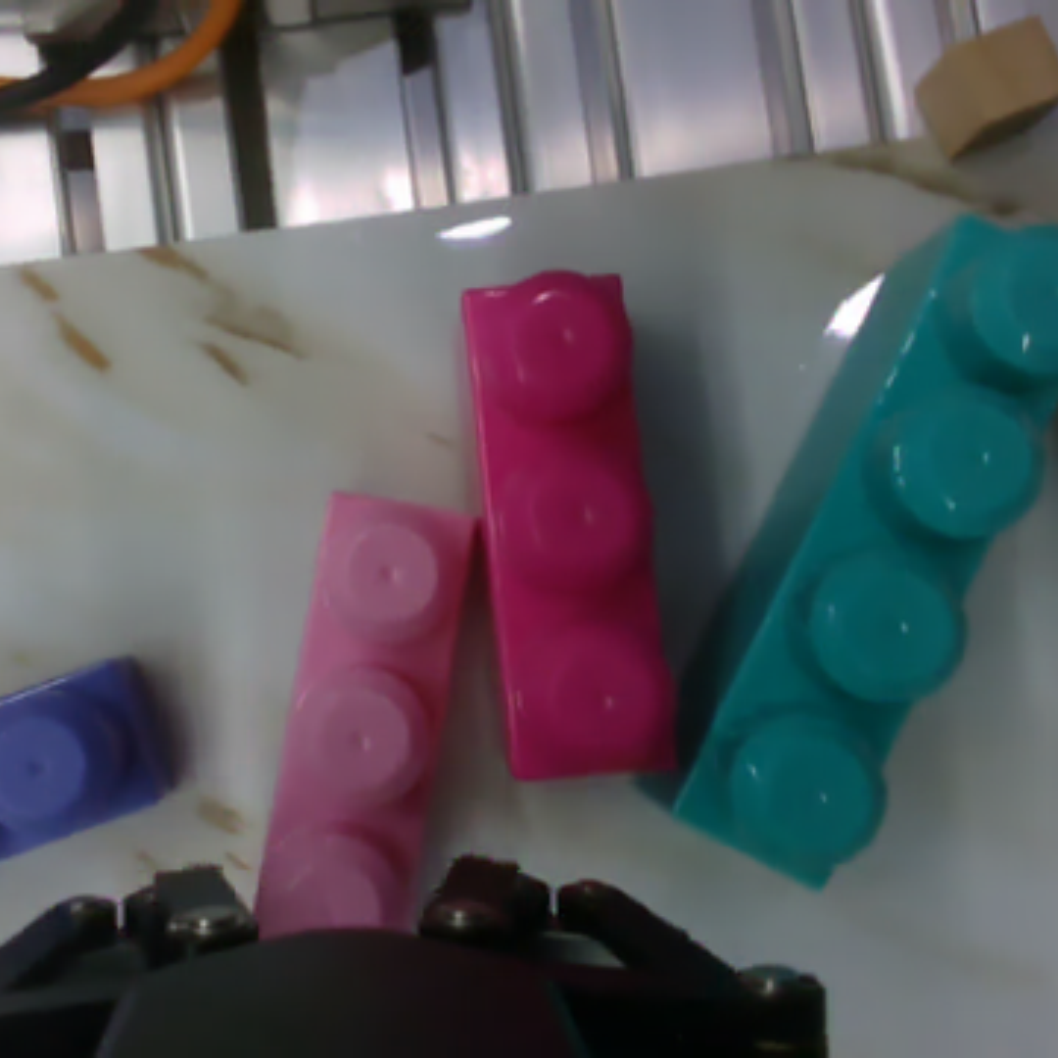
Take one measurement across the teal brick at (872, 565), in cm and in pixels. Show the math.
Physical size: about 12.1 cm
Opposite edges: (735, 846), (1038, 228)
Size in pixels = sqrt((1038 - 735)^2 + (846 - 228)^2) = 688 px
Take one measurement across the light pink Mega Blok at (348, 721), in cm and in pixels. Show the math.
Physical size: about 2.8 cm
Opposite edges: (290, 712), (438, 737)
Size in pixels = sqrt((438 - 290)^2 + (737 - 712)^2) = 150 px
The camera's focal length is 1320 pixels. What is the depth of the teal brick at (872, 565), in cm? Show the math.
Distance = focal length * physical size / size in pixels = 1320 * 12.1 / 688 = 23.2 cm
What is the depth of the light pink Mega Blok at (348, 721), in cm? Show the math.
Distance = focal length * physical size / size in pixels = 1320 * 2.8 / 150 = 24.6 cm
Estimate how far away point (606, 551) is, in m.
0.231
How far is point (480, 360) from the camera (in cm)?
24.5
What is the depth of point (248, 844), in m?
0.284
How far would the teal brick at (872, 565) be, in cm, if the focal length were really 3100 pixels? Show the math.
Distance = focal length * physical size / size in pixels = 3100 * 12.1 / 688 = 54.5 cm
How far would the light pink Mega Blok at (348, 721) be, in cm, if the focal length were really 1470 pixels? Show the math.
Distance = focal length * physical size / size in pixels = 1470 * 2.8 / 150 = 27.4 cm
